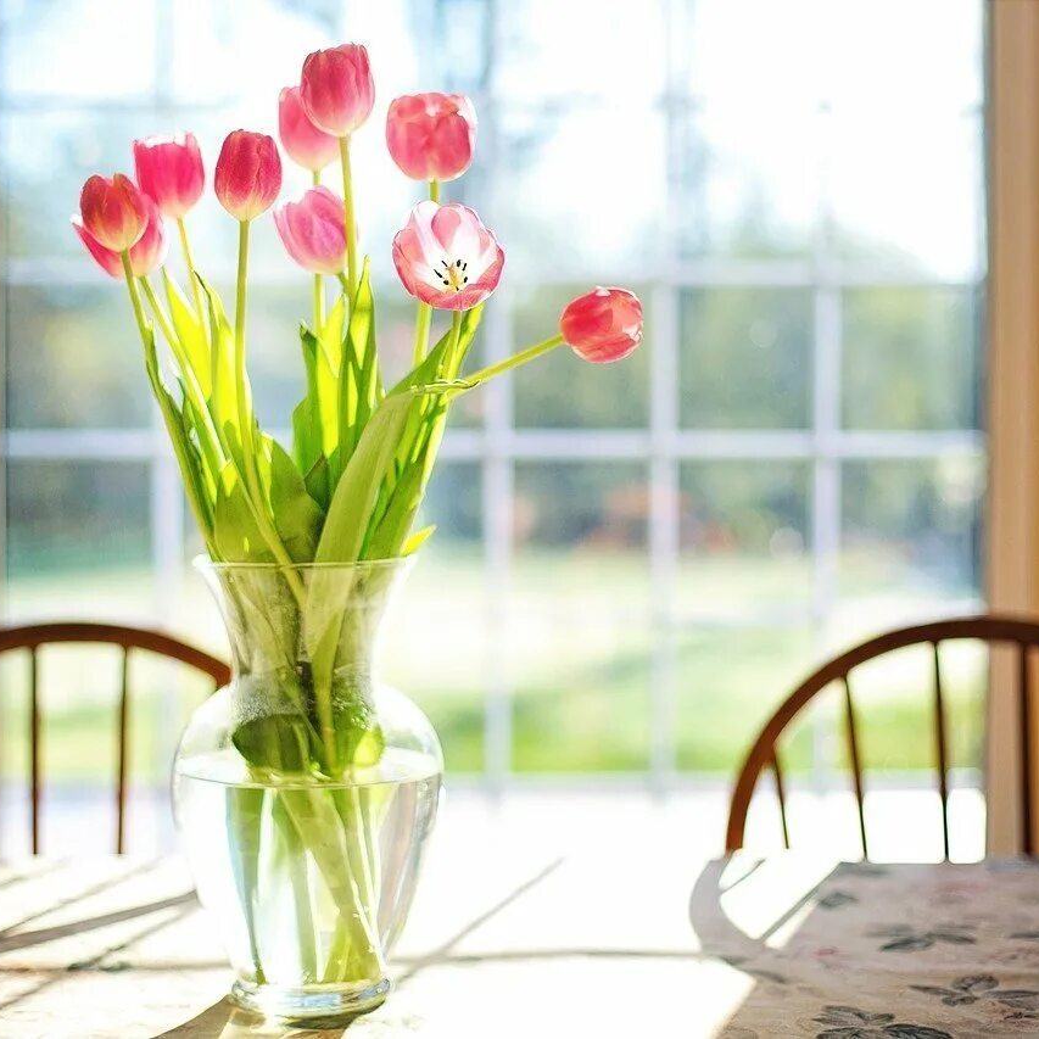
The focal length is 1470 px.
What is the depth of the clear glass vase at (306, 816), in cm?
85.0
